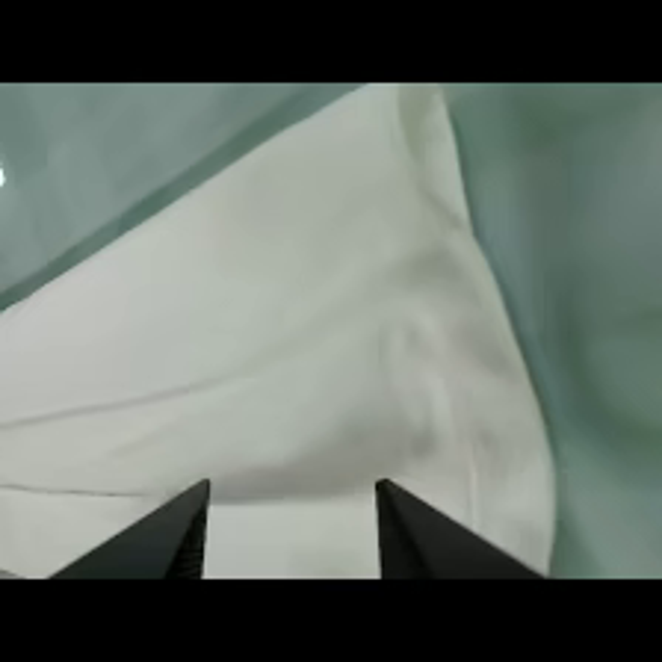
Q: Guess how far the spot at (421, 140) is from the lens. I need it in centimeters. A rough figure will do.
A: Maybe 18 cm.
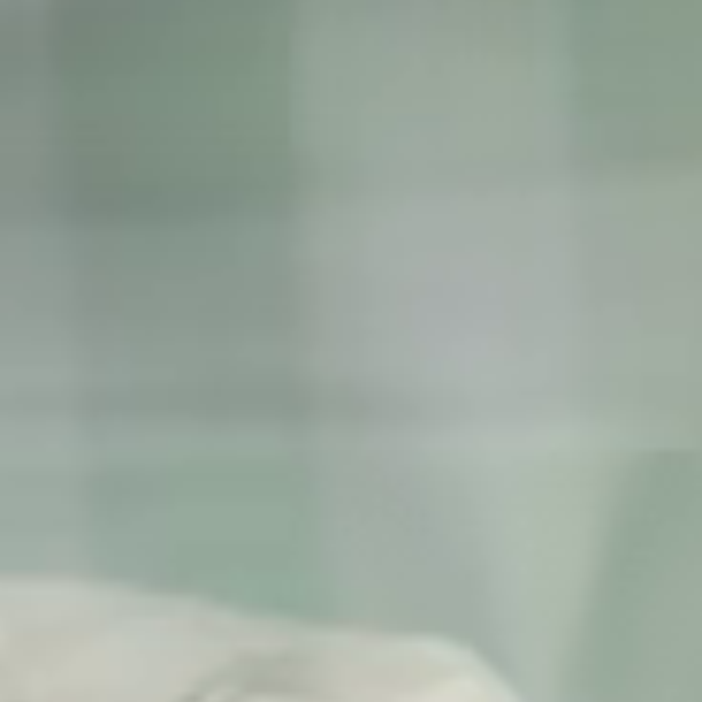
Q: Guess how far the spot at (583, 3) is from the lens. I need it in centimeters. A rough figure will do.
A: Maybe 27 cm.
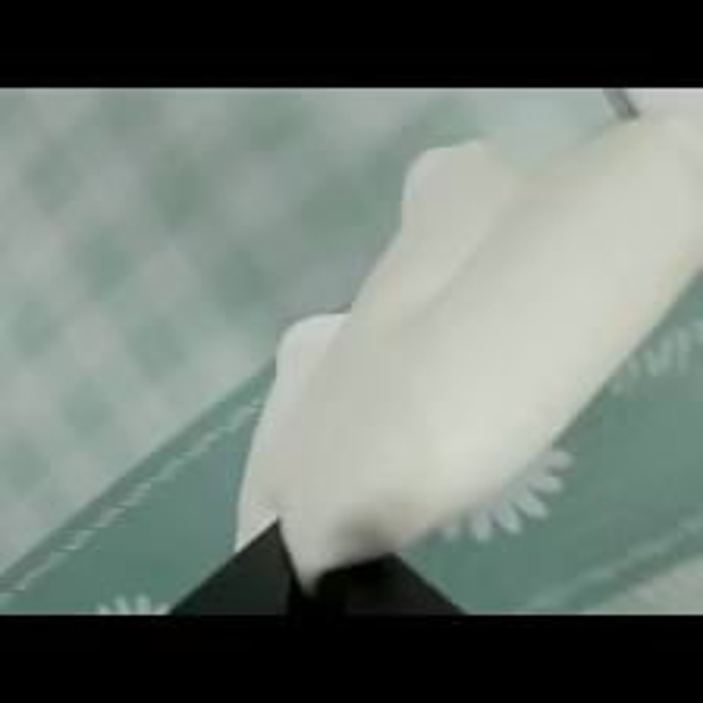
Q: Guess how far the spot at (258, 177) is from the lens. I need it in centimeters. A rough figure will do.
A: Maybe 51 cm.
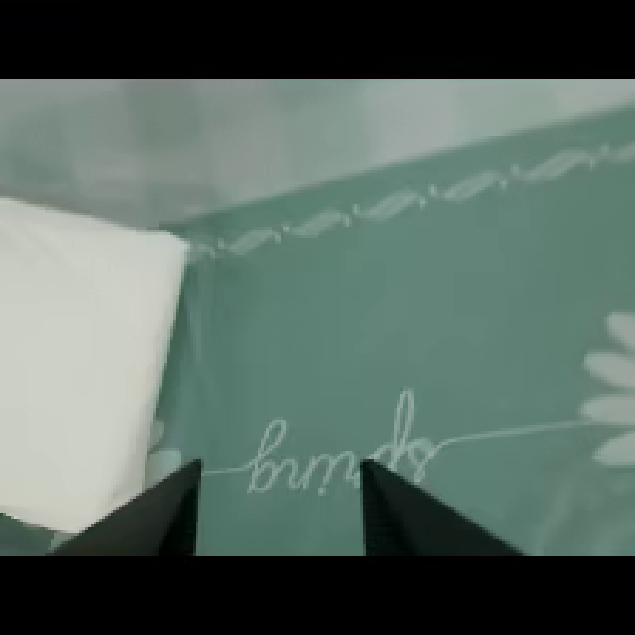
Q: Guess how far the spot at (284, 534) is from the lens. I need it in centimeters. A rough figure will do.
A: Maybe 34 cm.
